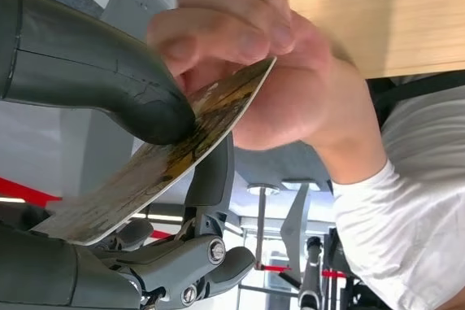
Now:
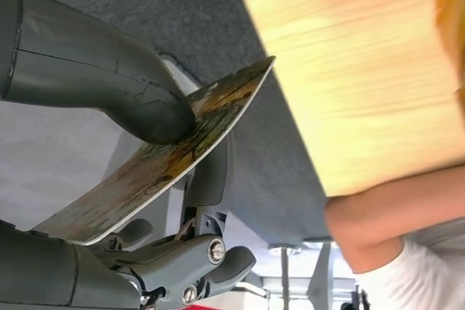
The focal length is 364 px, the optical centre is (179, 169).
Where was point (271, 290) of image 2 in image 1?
[248, 230]
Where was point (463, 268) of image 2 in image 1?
[429, 183]
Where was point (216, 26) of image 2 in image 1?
out of view
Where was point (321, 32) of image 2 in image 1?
out of view
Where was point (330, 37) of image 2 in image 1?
out of view
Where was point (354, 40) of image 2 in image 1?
out of view
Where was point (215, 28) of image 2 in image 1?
out of view
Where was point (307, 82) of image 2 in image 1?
out of view
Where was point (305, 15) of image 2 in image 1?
out of view
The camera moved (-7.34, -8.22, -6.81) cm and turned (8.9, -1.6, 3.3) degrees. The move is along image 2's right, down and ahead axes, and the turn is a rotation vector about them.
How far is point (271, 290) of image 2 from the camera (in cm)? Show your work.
Match in image 1: (248, 230)
Lens distortion: small
With the camera's turn undone = (248, 230) rotated by (-8.9, 1.6, -3.3) degrees = (267, 286)
Shift in x = 267 - 271 = -4 px, too small to triangulate
Depth by eye ≈ 449.0 cm
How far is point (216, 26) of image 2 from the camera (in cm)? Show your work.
Match in image 1: out of view, so can't triangulate
Depth by eye ≈ 117.5 cm
